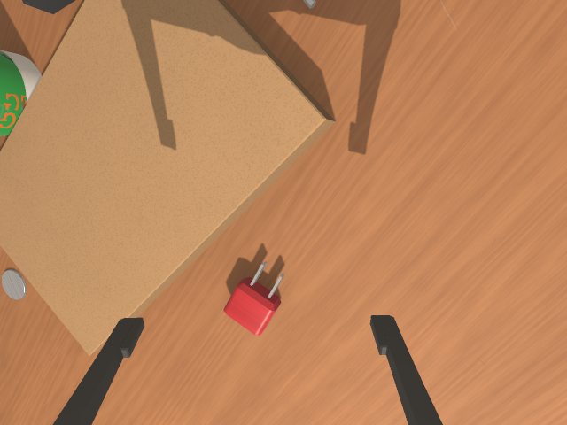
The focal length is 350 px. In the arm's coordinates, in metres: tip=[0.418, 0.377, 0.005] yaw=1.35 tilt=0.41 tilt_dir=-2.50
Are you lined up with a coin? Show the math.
Coin: at (13, 284)
Spot straight below the gripper: (309, 253)
Offset right in the picture ~ -0.251 m
Offset up in the picture ~ -0.051 m
Picture right, in the arm's axes = (cos(yaw), sin(yaw)) = (cos(1.35), sin(1.35)) = (0.219, 0.976)
Picture up, in the arm's axes = (-sin(yaw), cos(yaw)) = (-0.976, 0.219)
Move = offset right * picture right + offset up * picture up = -0.251 * (0.219, 0.976) + (-0.051) * (-0.976, 0.219) = (-0.005, -0.256) m
Target = tip + move = (0.418, 0.377) + (-0.005, -0.256) = (0.413, 0.121) m
Length of the move = sqrt((-0.005)**2 + (-0.256)**2) = 0.256 m
Lined up (within 0.02 m)? 0.256 >= 0.02, so no
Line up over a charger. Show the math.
Charger: at (253, 303)
Spot straight below the gripper: (309, 253)
Offset right in the picture ~ -0.030 m
Offset up in the picture ~ -0.028 m
Picture right, in the arm's axes = (cos(yaw), sin(yaw)) = (cos(1.35), sin(1.35)) = (0.219, 0.976)
Picture up, in the arm's axes = (-sin(yaw), cos(yaw)) = (-0.976, 0.219)
Move = offset right * picture right + offset up * picture up = -0.030 * (0.219, 0.976) + (-0.028) * (-0.976, 0.219) = (0.021, -0.035) m
Target = tip + move = (0.418, 0.377) + (0.021, -0.035) = (0.439, 0.342) m
Length of the move = sqrt(0.021**2 + (-0.035)**2) = 0.041 m
Lined up to begin with (within 0.02 m)? 0.041 >= 0.02, so no
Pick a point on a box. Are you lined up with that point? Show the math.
Box: at (143, 153)
Spot straight below the gripper: (309, 253)
Offset right in the picture ~ -0.088 m
Offset up in the picture ~ 0.058 m
Picture right, in the arm's axes = (cos(yaw), sin(yaw)) = (cos(1.35), sin(1.35)) = (0.219, 0.976)
Picture up, in the arm's axes = (-sin(yaw), cos(yaw)) = (-0.976, 0.219)
Move = offset right * picture right + offset up * picture up = -0.088 * (0.219, 0.976) + 0.058 * (-0.976, 0.219) = (-0.076, -0.073) m
Target = tip + move = (0.418, 0.377) + (-0.076, -0.073) = (0.342, 0.304) m
Length of the move = sqrt((-0.076)**2 + (-0.073)**2) = 0.105 m
Lined up (within 0.02 m)? 0.105 >= 0.02, so no
